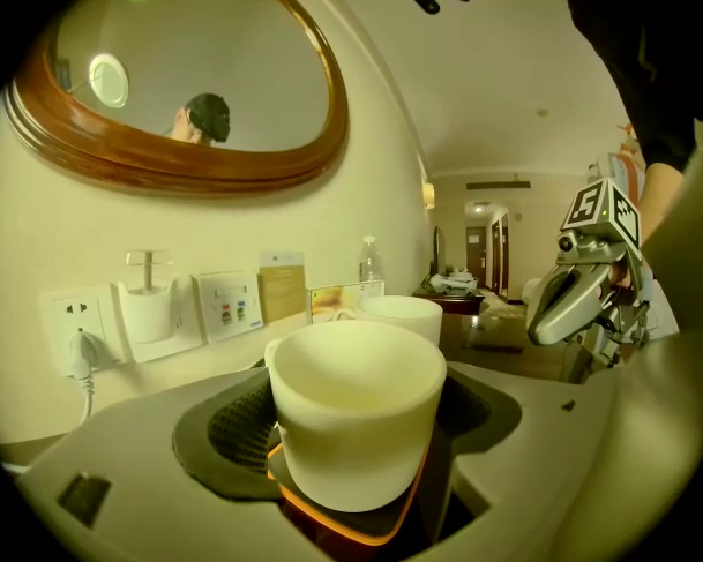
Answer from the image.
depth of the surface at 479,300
About 36.3 inches
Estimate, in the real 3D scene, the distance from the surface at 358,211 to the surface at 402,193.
About 26.6 inches
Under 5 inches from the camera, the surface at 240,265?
No
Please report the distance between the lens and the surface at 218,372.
About 7.4 inches
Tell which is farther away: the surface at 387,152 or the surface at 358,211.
The surface at 387,152
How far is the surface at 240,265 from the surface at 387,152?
About 36.7 inches
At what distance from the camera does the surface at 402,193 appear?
About 40.2 inches
